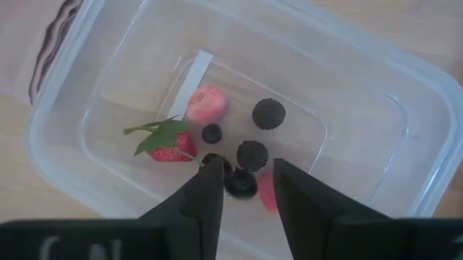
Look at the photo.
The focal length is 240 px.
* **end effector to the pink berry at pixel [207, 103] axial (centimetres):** 5.7
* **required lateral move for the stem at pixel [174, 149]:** left
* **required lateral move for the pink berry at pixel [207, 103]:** left
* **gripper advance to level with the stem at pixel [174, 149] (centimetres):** 4.6
